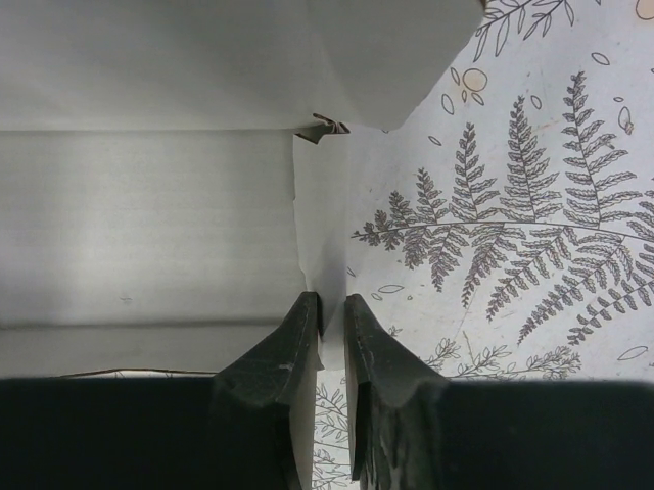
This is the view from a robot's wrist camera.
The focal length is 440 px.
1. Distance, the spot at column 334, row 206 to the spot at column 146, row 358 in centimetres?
8.9 centimeters
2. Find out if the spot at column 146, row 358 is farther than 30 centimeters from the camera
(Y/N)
N
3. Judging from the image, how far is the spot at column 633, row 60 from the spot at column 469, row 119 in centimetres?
5.4 centimeters
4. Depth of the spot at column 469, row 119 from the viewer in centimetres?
14.5 centimeters
